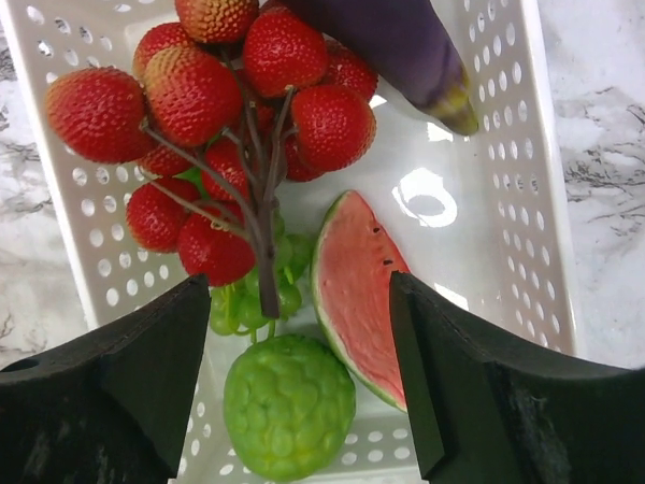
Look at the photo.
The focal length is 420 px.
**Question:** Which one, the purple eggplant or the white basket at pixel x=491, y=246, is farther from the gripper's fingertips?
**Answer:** The white basket

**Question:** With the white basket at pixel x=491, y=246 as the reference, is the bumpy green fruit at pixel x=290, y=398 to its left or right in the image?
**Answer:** Left

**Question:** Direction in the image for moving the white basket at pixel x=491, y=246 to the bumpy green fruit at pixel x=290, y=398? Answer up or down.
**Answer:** Down

